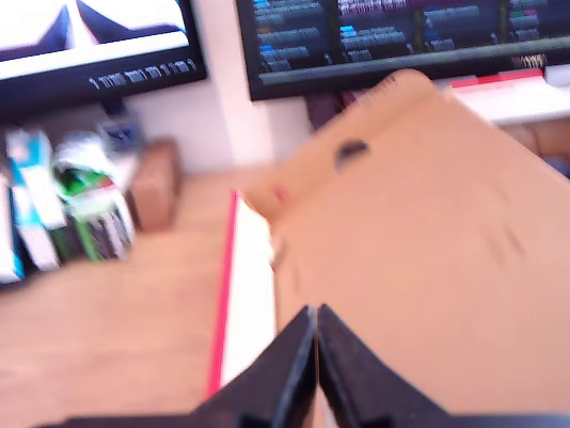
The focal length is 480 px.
Input: In this image, is the surface at (25, 201) over 9.7 inches away from the camera? Yes or no?
Output: yes
Input: What distance separates the surface at (92, 169) from the camera (inches)?
Output: 18.6 inches
Input: Estimate depth: the surface at (44, 37). Use inches.
Output: 19.0 inches
Input: From the camera, how far is the surface at (411, 418) (inches)?
Output: 2.2 inches
Input: For the surface at (523, 21) and the surface at (563, 373), which is farther from the camera?
Output: the surface at (523, 21)
Input: Calculate the distance from the surface at (523, 21) to the surface at (25, 201). Use inches.
Output: 19.6 inches
Input: Let me check the distance from the surface at (563, 373) to the surface at (92, 169). Use inches.
Output: 16.7 inches
Input: How far off is the surface at (395, 94) from whoever took this picture (inches)?
Output: 17.4 inches
